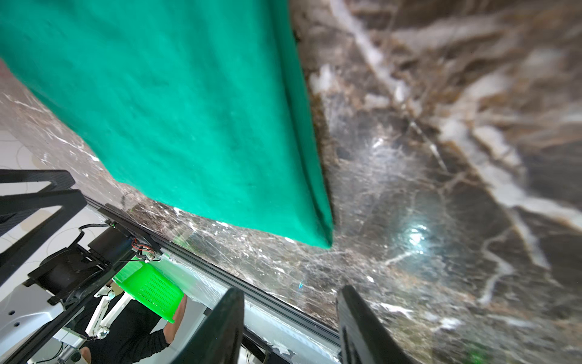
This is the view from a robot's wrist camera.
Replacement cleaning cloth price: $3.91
Find the real distance, not the image one, between pixel column 237, row 101 and the bright green basket near column 148, row 287. Answer: They're about 92.4 centimetres apart.
Along the viewing direction, how far away is the bright green basket near column 148, row 287? Answer: That's 74.7 centimetres.
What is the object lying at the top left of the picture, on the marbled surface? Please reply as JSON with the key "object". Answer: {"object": "green cloth"}
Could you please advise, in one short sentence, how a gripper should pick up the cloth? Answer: Pinch a corner or folded edge of the cloth and lift it gently.
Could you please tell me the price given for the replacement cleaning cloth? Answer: It is $3.91.
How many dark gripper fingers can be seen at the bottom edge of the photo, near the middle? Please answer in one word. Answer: Two
